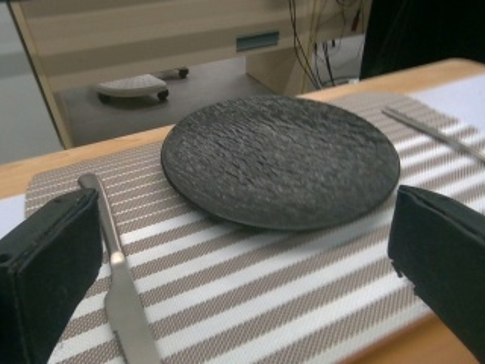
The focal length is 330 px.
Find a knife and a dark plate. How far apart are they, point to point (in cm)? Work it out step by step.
Knife: pixel (120, 290), depth ≈ 21.1 cm
Dark plate: pixel (279, 160), depth ≈ 30.7 cm
Gap in the image plane ≈ 15.2 cm
Depth gap = 30.7 - 21.1 = 9.6 cm
Total distance = √(gap in the image plane² + depth gap²) = √(15.2² + 9.6²) = 18.0 cm
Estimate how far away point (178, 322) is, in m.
0.194
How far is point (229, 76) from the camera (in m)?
2.083
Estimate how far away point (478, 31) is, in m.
1.156
